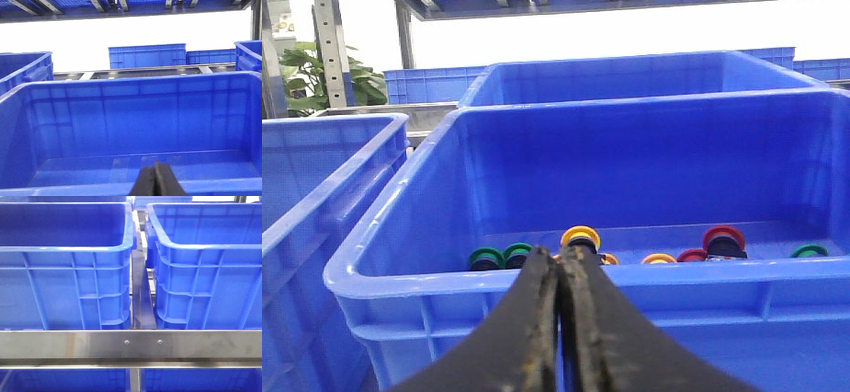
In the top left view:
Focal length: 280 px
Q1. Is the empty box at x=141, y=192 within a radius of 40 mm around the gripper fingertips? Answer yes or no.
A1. Yes.

